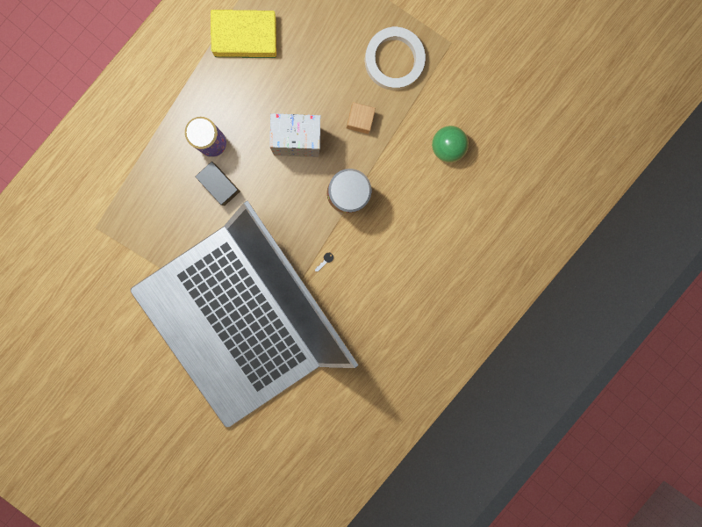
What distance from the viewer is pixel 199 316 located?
123.6cm

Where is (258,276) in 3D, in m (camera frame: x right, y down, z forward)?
(-0.171, 0.024, 1.237)

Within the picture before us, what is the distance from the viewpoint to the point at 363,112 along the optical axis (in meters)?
1.205

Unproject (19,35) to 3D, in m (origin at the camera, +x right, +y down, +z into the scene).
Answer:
(-0.928, -0.638, 1.874)

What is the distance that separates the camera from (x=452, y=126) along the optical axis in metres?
1.218

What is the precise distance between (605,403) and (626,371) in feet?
0.392

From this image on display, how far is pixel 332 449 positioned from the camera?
128.1 centimetres

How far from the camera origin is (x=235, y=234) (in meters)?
1.198

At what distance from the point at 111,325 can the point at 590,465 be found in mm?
1513

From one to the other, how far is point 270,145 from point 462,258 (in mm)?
428

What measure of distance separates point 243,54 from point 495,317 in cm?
67.7

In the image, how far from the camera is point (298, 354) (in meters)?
1.251

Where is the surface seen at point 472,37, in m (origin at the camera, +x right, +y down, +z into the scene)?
(0.228, -0.424, 1.256)

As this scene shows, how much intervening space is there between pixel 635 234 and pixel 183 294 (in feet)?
2.617

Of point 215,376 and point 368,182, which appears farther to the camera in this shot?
point 215,376

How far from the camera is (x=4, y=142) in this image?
6.191ft

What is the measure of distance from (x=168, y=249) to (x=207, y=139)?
0.248 meters

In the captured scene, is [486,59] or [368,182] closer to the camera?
[368,182]

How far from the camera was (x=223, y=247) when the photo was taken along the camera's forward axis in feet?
4.040

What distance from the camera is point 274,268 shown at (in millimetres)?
1121

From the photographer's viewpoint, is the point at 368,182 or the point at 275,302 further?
the point at 275,302
